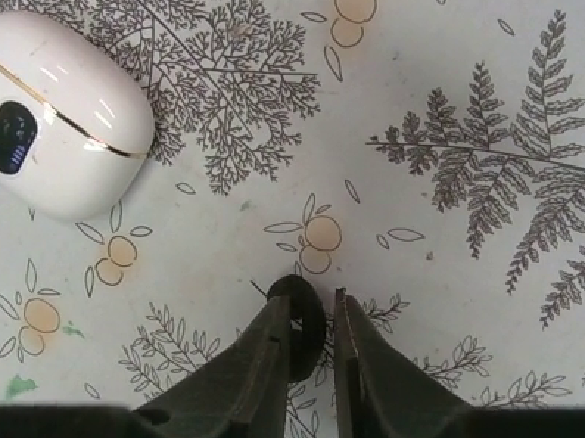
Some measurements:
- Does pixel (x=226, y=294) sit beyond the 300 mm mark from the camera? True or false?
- false
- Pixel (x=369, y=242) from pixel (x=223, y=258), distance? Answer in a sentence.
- A string stretched from pixel (x=369, y=242) to pixel (x=223, y=258) would measure 4.2 cm.
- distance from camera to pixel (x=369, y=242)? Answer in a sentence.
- Relative to the camera, pixel (x=369, y=242) sits at a depth of 15.4 cm.
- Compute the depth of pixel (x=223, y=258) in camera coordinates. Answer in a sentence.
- Pixel (x=223, y=258) sits 16.5 cm from the camera.
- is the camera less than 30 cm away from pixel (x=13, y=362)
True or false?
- true
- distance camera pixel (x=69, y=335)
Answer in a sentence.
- Pixel (x=69, y=335) sits 18.2 cm from the camera.
